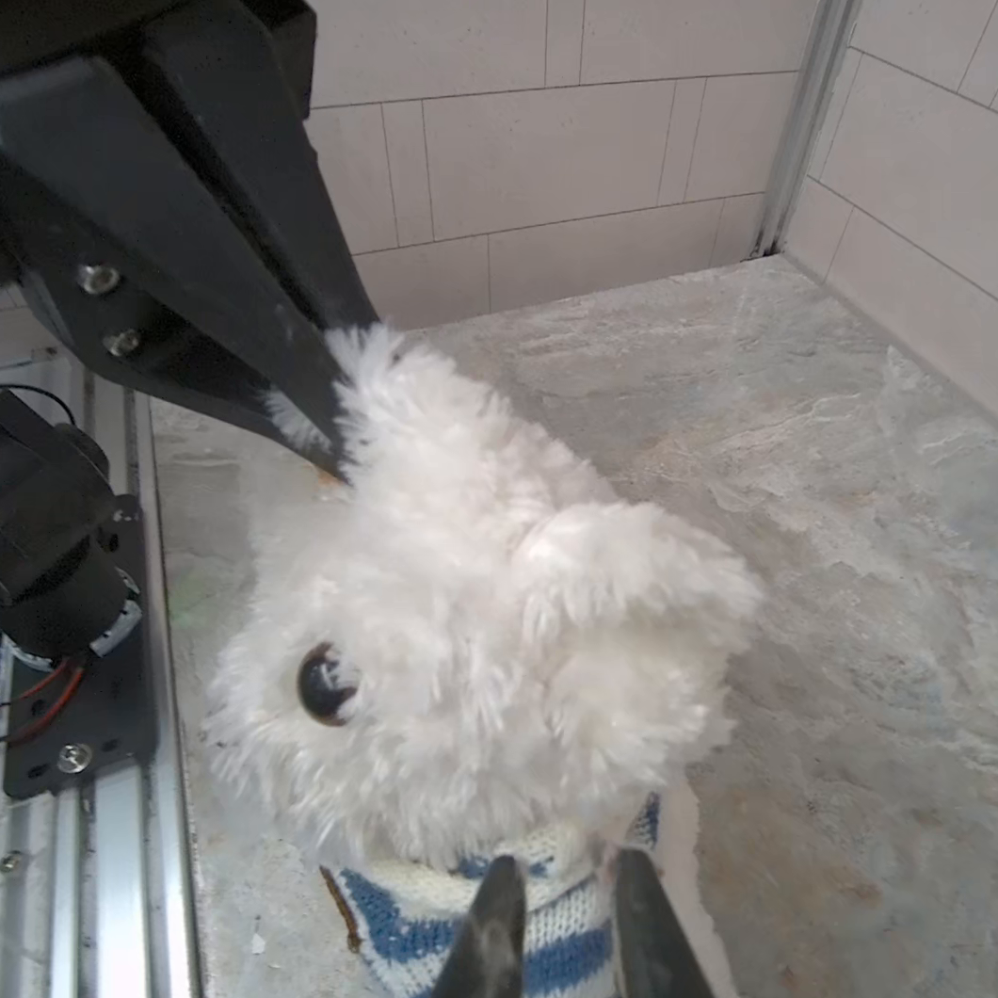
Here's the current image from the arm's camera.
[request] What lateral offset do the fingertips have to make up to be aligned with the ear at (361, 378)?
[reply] That's 3.4 centimetres to the left.
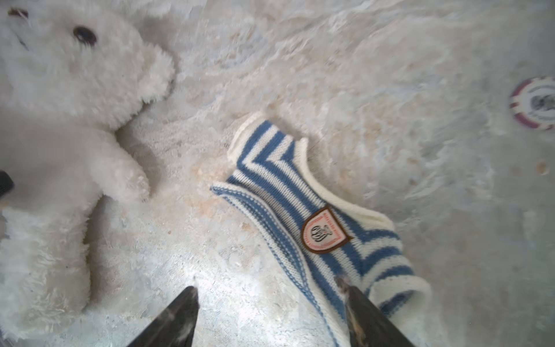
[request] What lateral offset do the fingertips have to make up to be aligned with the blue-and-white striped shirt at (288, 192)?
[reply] That's 2.1 centimetres to the right.
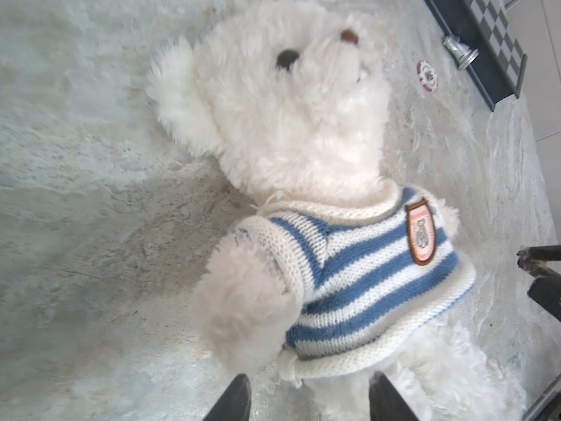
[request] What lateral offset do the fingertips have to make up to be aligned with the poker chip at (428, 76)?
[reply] That's 16.8 centimetres to the right.
